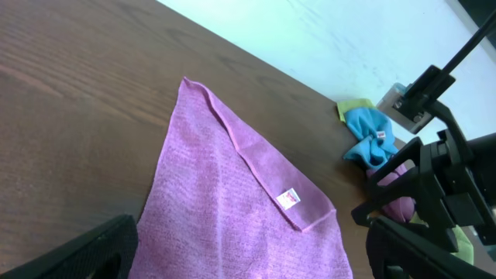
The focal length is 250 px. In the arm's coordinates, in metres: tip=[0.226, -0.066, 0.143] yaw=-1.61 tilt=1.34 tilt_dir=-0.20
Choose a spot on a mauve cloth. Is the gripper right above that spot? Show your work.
Mauve cloth: pixel (219, 232)
Where the gripper would land: below the image
Error right in the image: about 0.069 m
Error up in the image: about 0.087 m
Image right, in the arm's axes = (cos(yaw), sin(yaw)) = (cos(-1.61), sin(-1.61)) = (-0.039, -0.999)
Image up, in the arm's axes = (-sin(yaw), cos(yaw)) = (0.999, -0.039)
Move = error right * image right + error up * image up = 0.069 * (-0.039, -0.999) + 0.087 * (0.999, -0.039) = (0.084, -0.072) m
Target = tip + move = (0.226, -0.066) + (0.084, -0.072) = (0.310, -0.138) m
Length of the move = sqrt(0.084^2 + (-0.072)^2) = 0.111 m
Lined up (within 0.02 m)? 0.111 >= 0.02, so no
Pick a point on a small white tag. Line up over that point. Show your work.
Small white tag: pixel (288, 198)
Where the gripper would land: below the image
Error right in the image: about 0.174 m
Error up in the image: about 0.168 m
Image right, in the arm's axes = (cos(yaw), sin(yaw)) = (cos(-1.61), sin(-1.61)) = (-0.039, -0.999)
Image up, in the arm's axes = (-sin(yaw), cos(yaw)) = (0.999, -0.039)
Move = error right * image right + error up * image up = 0.174 * (-0.039, -0.999) + 0.168 * (0.999, -0.039) = (0.161, -0.180) m
Target = tip + move = (0.226, -0.066) + (0.161, -0.180) = (0.387, -0.246) m
Length of the move = sqrt(0.161^2 + (-0.180)^2) = 0.241 m
Lined up before moving (within 0.02 m)? 0.241 >= 0.02, so no
